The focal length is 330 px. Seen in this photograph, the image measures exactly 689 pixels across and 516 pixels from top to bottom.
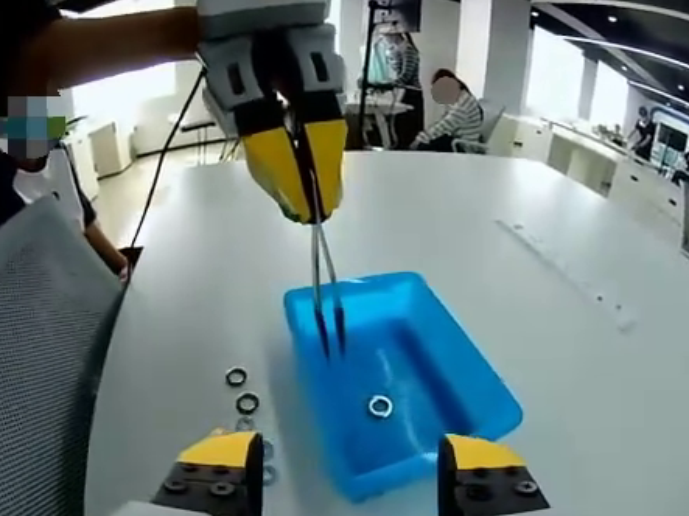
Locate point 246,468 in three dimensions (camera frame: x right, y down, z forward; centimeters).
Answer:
(-3.0, 6.1, 7.9)

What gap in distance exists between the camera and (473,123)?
2101 mm

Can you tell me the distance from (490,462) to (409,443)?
14.1cm

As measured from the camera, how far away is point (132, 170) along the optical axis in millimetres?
3467

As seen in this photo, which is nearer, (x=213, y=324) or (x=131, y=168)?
(x=213, y=324)

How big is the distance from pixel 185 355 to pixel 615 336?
472 mm

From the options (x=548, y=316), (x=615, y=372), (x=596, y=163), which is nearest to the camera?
(x=615, y=372)

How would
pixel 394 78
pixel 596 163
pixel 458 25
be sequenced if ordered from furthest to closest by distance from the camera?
pixel 458 25, pixel 596 163, pixel 394 78

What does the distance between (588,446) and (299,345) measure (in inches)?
10.01

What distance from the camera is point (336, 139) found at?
5.81 inches

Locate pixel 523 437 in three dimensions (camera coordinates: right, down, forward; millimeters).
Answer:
(139, 136, 199)

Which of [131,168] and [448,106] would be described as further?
[131,168]

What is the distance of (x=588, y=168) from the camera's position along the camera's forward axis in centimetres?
250.7

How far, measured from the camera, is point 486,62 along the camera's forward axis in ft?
11.054

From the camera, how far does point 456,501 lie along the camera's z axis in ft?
0.201

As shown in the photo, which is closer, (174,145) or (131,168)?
(131,168)

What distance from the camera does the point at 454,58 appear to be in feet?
12.425

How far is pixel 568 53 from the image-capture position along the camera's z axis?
3.566 m

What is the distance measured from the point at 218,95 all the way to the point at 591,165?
3500mm

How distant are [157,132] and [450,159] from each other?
432.0 centimetres

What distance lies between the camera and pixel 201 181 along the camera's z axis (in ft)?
2.171

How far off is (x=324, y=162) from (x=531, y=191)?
738 mm

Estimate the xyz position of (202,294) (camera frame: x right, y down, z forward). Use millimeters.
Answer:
(-156, 38, 338)
